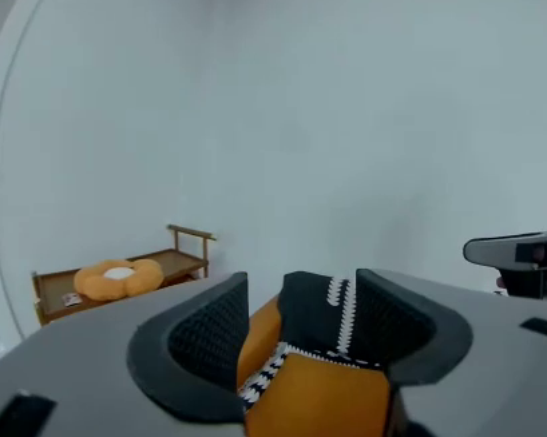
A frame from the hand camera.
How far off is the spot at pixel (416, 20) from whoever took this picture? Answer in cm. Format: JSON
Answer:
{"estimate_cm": 43.3}
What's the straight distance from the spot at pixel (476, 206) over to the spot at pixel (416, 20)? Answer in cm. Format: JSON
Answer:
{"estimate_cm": 77.8}
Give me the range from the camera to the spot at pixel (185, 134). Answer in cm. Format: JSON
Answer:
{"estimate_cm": 103.6}
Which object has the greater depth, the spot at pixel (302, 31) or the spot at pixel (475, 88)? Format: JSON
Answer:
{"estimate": "spot at pixel (302, 31)"}
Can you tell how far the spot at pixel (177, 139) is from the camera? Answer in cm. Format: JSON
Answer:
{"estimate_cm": 100.4}
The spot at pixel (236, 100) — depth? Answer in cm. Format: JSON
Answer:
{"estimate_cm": 92.3}
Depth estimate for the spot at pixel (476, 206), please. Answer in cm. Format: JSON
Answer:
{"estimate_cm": 48.8}
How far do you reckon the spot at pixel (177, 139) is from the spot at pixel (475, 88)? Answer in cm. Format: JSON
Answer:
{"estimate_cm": 137.7}
